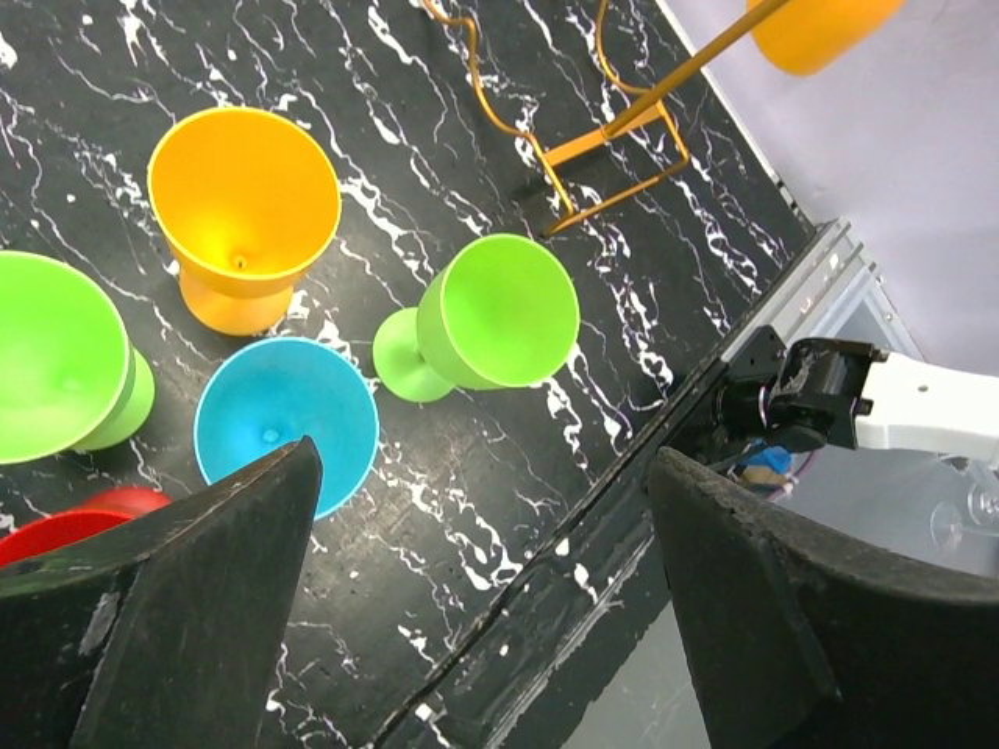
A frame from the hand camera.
Would the green cup @ (494, 323) need a longer hook than the red cup @ (71, 526) to pull it in to the camera? Format: JSON
Answer:
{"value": "yes"}
Would a student be correct in claiming the camera is closer to the red cup @ (71, 526) than to the green cup @ (494, 323)? Format: JSON
Answer:
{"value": "yes"}
If the image were rotated 180 degrees in its own plane, which side of the orange cup @ (244, 191) would the green cup @ (494, 323) be on, left or right? Format: JSON
Answer:
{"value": "left"}
Going from the bottom of the image toward the top, which do you get to later: the green cup @ (494, 323) or the orange cup @ (244, 191)? Format: JSON
Answer:
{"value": "the orange cup"}
Suppose the green cup @ (494, 323) is to be moved into the red cup @ (71, 526)'s column of the photo. Is the needed shift toward the right? Format: JSON
Answer:
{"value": "no"}
If the camera image were accidentally flipped horizontally once, which side of the gripper would the orange cup @ (244, 191) be on, left or right? Format: JSON
Answer:
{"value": "right"}
